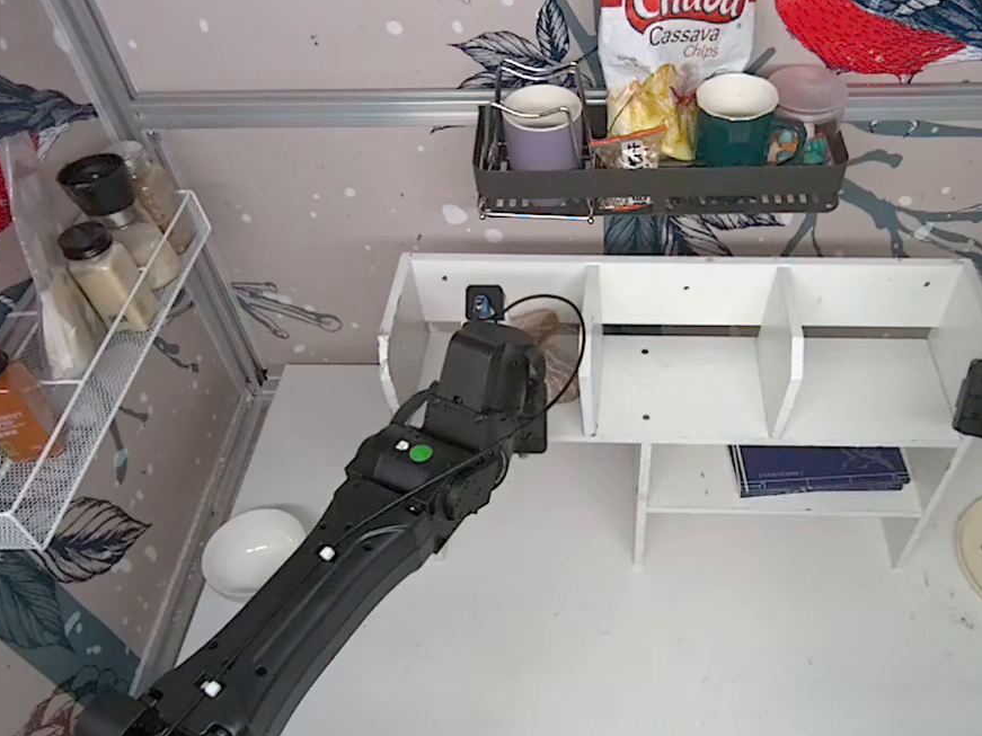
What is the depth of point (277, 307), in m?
1.198
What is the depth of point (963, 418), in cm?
70.4
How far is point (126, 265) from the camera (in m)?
0.800
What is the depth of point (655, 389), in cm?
87.3
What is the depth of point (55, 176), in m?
0.793
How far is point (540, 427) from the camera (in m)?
0.723
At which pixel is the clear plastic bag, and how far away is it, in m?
(33, 173), 0.738 m
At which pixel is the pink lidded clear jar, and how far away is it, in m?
(814, 95), 0.863 m
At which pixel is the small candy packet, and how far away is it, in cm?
(640, 153), 85.9 cm
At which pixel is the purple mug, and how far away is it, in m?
(540, 122), 0.816 m
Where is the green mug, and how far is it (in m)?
(735, 118), 0.808 m
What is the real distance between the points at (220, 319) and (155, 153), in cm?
26.1
